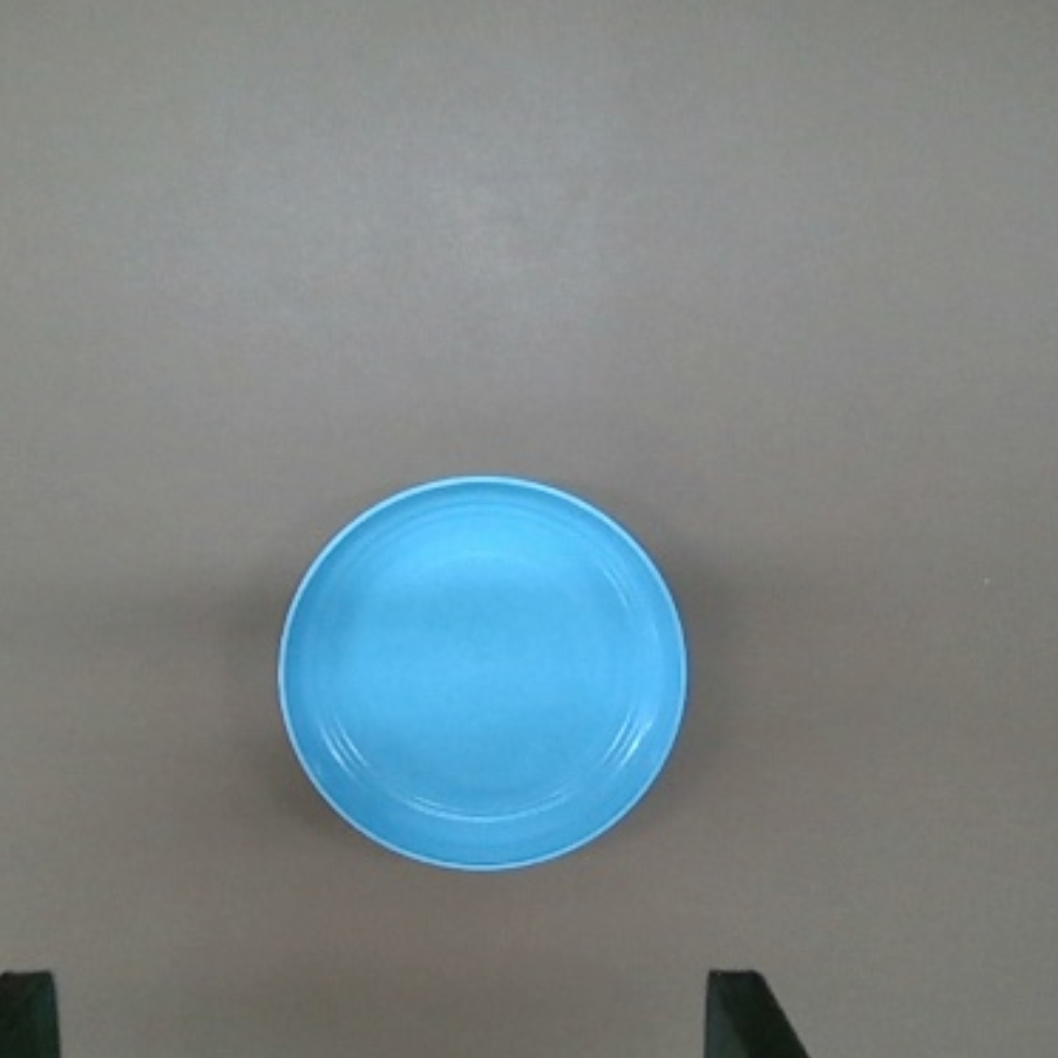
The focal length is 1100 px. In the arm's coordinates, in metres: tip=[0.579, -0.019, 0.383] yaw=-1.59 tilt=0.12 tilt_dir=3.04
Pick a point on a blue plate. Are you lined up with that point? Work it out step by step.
Blue plate: at (480, 639)
Where the gripper would land: (440, 545)
Error right in the picture ~ 0.019 m
Error up in the picture ~ -0.048 m
Picture right, in the arm's axes = (cos(yaw), sin(yaw)) = (cos(-1.59), sin(-1.59)) = (-0.019, -1.000)
Picture up, in the arm's axes = (-sin(yaw), cos(yaw)) = (1.000, -0.019)
Move = error right * picture right + error up * picture up = 0.019 * (-0.019, -1.000) + (-0.048) * (1.000, -0.019) = (-0.048, -0.018) m
Target = tip + move = (0.579, -0.019) + (-0.048, -0.018) = (0.531, -0.037) m
Distance to move = sqrt((-0.048)**2 + (-0.018)**2) = 0.051 m
Lined up (within 0.02 m)? 0.051 >= 0.02, so no
